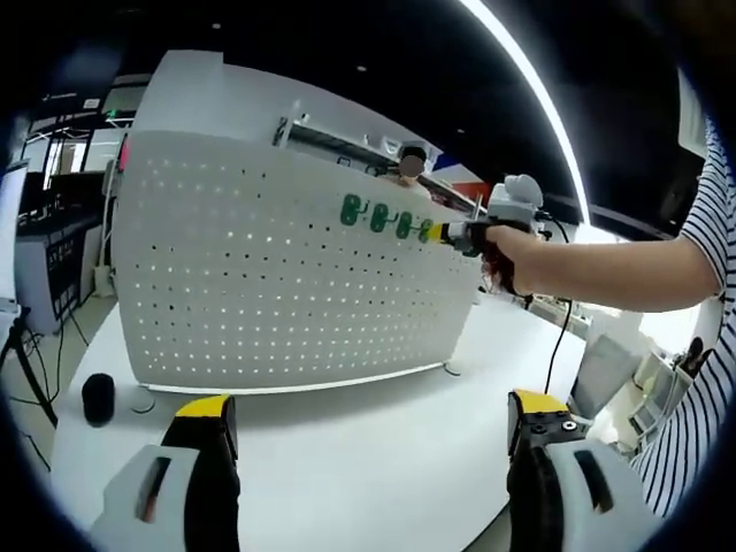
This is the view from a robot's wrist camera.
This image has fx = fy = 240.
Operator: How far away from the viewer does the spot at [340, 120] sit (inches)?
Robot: 99.7
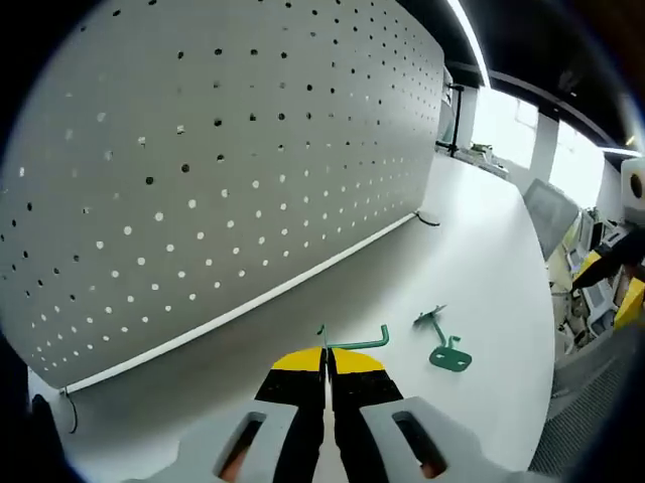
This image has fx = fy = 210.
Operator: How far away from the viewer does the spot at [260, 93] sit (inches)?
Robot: 4.6
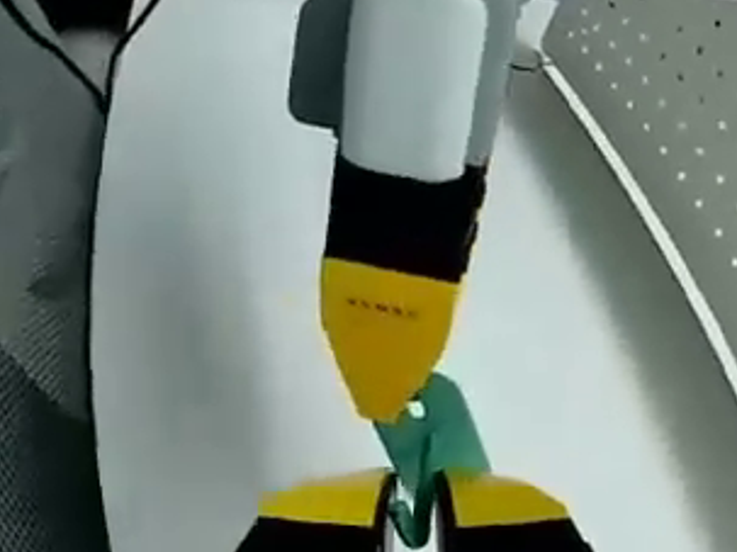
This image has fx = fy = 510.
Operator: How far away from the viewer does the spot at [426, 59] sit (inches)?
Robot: 2.7
